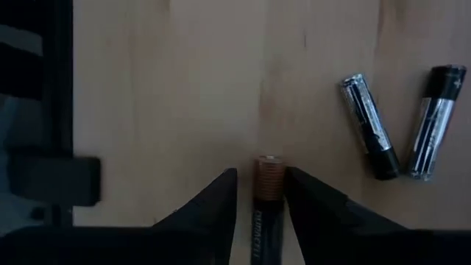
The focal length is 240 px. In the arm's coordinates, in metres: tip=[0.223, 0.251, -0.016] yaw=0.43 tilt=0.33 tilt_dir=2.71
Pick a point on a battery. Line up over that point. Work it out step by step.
Battery: pixel (380, 152)
Where the gripper would land: (260, 175)
Offset right in the image ≈ 0.045 m
Offset up in the image ≈ 0.014 m
Image right, in the arm's axes = (cos(yaw), sin(yaw)) = (cos(0.43), sin(0.43)) = (0.909, 0.417)
Image up, in the arm's axes = (-sin(yaw), cos(yaw)) = (-0.417, 0.909)
Move = offset right × image right + offset up × image up = 0.045 × (0.909, 0.417) + 0.014 × (-0.417, 0.909) = (0.035, 0.031) m
Target = tip + move = (0.223, 0.251) + (0.035, 0.031) = (0.258, 0.282) m
Length of the move = √(0.035² + 0.031²) = 0.047 m
Lined up already (within 0.02 m)? 0.047 ≥ 0.02, so no
